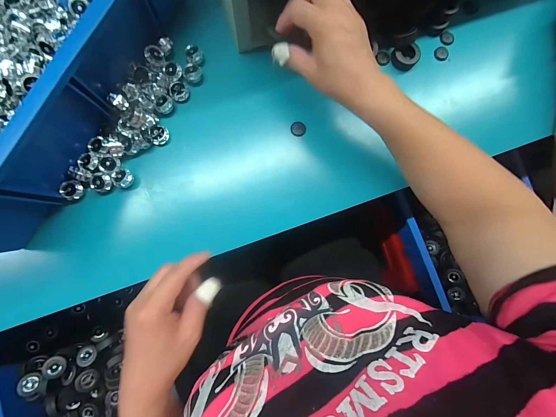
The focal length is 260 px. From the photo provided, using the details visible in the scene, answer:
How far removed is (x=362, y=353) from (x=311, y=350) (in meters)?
0.047

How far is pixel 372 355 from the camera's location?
0.198 meters

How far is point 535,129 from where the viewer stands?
1.295 feet

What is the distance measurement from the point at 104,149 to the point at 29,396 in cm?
49.8

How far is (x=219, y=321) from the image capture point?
0.513 metres

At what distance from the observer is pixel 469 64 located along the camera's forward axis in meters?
0.403

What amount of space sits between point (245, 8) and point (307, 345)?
1.457ft

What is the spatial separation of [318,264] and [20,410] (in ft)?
2.026

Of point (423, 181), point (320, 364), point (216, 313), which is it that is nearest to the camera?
point (320, 364)

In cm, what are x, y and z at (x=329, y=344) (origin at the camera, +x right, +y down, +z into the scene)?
(4.4, 11.7, 22.2)

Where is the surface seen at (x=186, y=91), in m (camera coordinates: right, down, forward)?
(-0.125, -0.159, 0.356)

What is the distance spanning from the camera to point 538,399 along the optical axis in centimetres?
14.3

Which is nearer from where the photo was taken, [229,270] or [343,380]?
[343,380]

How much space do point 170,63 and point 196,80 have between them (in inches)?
1.55

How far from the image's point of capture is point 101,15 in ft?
0.829

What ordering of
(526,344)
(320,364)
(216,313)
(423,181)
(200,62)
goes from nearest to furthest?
(526,344)
(320,364)
(423,181)
(200,62)
(216,313)

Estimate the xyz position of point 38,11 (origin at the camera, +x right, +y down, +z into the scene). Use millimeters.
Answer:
(-308, -253, 333)

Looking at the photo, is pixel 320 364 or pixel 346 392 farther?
pixel 320 364

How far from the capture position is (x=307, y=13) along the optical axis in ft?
0.850

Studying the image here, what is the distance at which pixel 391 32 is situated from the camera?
0.373 metres

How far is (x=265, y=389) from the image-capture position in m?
0.215

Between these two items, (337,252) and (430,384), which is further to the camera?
(337,252)

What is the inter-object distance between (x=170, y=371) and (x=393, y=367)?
0.196 meters
